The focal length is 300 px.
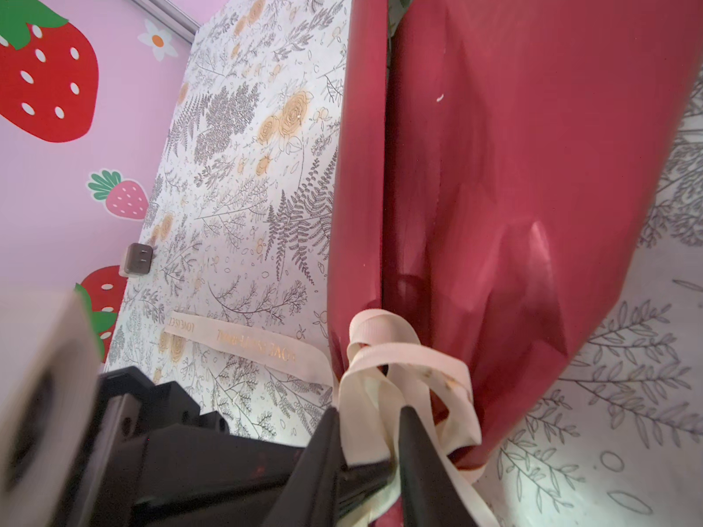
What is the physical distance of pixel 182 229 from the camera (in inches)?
16.03

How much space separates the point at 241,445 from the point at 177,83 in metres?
0.702

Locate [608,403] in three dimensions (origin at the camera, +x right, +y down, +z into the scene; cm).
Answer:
(9.5, 4.8, 10.5)

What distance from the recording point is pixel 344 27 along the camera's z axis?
0.258 m

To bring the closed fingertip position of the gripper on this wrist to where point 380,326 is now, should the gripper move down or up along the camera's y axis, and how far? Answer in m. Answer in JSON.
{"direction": "up", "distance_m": 0.026}

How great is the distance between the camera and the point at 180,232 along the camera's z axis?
408mm

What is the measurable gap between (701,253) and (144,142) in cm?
72.5

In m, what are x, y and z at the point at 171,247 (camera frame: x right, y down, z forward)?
(-0.243, -0.021, 0.418)

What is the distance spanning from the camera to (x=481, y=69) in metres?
0.099

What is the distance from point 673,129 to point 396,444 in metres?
0.140

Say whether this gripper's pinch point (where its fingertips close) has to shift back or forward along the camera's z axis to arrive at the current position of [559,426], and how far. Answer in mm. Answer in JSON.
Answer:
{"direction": "forward", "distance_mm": 18}

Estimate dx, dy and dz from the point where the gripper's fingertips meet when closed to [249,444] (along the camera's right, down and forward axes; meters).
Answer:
(-0.038, 0.008, 0.007)

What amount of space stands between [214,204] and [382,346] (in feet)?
1.074

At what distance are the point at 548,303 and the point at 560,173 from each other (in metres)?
0.039

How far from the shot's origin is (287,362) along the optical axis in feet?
0.734

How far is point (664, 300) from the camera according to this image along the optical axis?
3.92 inches

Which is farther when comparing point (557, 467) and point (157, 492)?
point (557, 467)

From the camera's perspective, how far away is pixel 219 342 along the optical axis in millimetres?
288

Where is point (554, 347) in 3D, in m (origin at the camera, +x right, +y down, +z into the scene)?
(0.067, 0.026, 0.094)

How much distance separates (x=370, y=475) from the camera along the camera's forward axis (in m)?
0.105

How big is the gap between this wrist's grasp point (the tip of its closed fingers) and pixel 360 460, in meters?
0.019

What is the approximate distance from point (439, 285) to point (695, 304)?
0.086 metres

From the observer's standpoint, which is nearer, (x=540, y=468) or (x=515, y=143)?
(x=515, y=143)

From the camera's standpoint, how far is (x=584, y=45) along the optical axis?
90 mm
